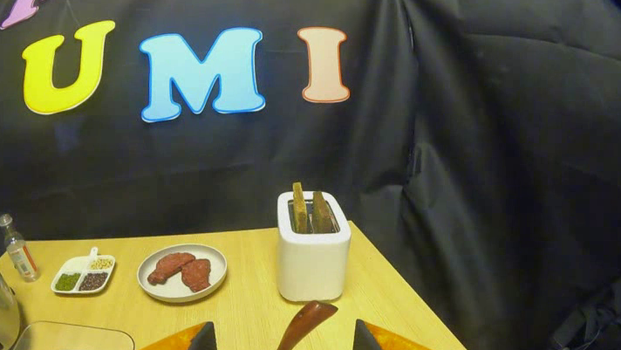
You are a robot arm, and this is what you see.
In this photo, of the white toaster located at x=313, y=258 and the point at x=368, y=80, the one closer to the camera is the white toaster located at x=313, y=258.
